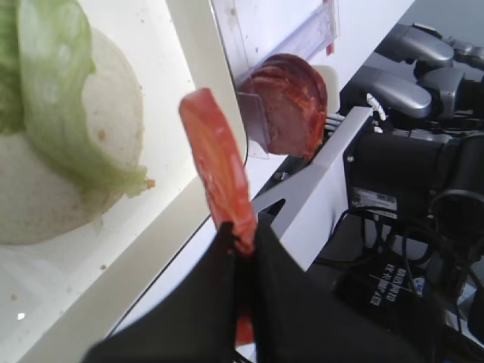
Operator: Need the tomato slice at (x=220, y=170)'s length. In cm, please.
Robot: 5.1
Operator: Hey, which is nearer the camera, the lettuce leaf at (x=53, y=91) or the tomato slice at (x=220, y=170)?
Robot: tomato slice
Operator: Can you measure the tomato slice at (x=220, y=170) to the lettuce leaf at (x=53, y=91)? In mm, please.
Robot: 74
